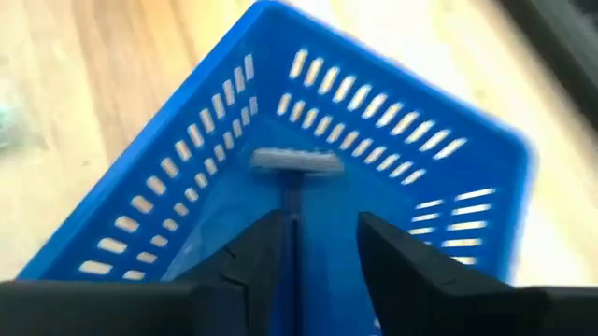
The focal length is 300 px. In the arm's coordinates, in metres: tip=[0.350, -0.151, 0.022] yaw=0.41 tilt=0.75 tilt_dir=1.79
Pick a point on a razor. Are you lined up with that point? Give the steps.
Razor: pixel (298, 168)
Where the gripper would land, going straight down: (307, 235)
Error right in the picture ≈ -0.006 m
Error up in the picture ≈ 0.029 m
Picture right, in the arm's axes = (cos(yaw), sin(yaw)) = (cos(0.41), sin(0.41)) = (0.917, 0.399)
Picture up, in the arm's axes = (-sin(yaw), cos(yaw)) = (-0.399, 0.917)
Move = error right × picture right + error up × picture up = -0.006 × (0.917, 0.399) + 0.029 × (-0.399, 0.917) = (-0.017, 0.024) m
New position = tip + move = (0.350, -0.151) + (-0.017, 0.024) = (0.333, -0.127) m
Length of the move = √((-0.017)² + 0.024²) = 0.029 m
Lined up (within 0.02 m)? 0.029 ≥ 0.02, so no
